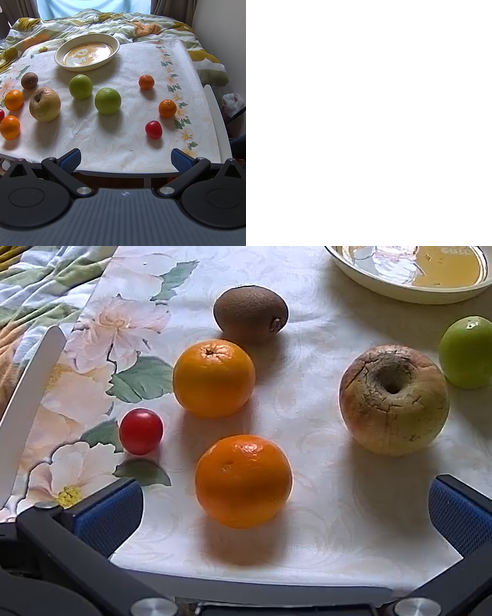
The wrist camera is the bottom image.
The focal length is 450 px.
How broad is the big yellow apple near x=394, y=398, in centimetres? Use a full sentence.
The physical width of the big yellow apple near x=394, y=398 comes out to 6.9 cm.
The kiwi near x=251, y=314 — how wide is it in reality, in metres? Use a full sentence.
The width across the kiwi near x=251, y=314 works out to 0.055 m.
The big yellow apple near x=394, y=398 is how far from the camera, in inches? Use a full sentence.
The camera is separated from the big yellow apple near x=394, y=398 by 10.2 in.
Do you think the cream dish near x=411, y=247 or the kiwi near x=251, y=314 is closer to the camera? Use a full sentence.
Of the cream dish near x=411, y=247 and the kiwi near x=251, y=314, nearest the camera position is the kiwi.
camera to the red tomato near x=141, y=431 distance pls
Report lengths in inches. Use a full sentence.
Relative to the camera, the red tomato near x=141, y=431 sits at a depth of 11.5 in.
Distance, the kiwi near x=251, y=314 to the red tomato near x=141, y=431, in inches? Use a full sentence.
As the crow flies, the kiwi near x=251, y=314 to the red tomato near x=141, y=431 is 4.8 in.
